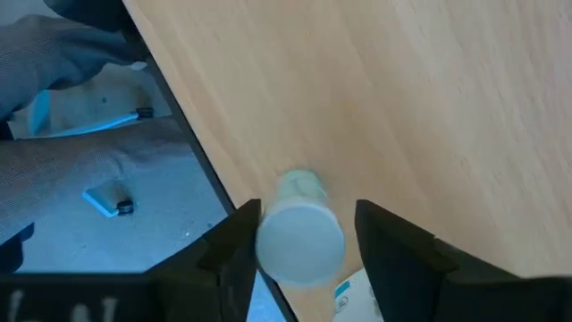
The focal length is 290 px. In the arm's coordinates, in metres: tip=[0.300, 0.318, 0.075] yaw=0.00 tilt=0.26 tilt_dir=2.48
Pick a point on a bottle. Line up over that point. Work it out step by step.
Bottle: at (299, 237)
Spot straight below the gripper: (314, 210)
Error right in the image ~ -0.002 m
Error up in the image ~ 0.000 m
Image right, in the arm's axes = (cos(yaw), sin(yaw)) = (cos(0.00), sin(0.00)) = (1.000, 0.000)
Image up, in the arm's axes = (-sin(yaw), cos(yaw)) = (0.000, 1.000)
Move = error right * image right + error up * image up = -0.002 * (1.000, 0.000) + 0.000 * (0.000, 1.000) = (-0.002, 0.000) m
Target = tip + move = (0.300, 0.318) + (-0.002, 0.000) = (0.298, 0.318) m
Length of the move = sqrt((-0.002)**2 + 0.000**2) = 0.002 m
Lined up already (within 0.02 m)? 0.002 < 0.02, so yes
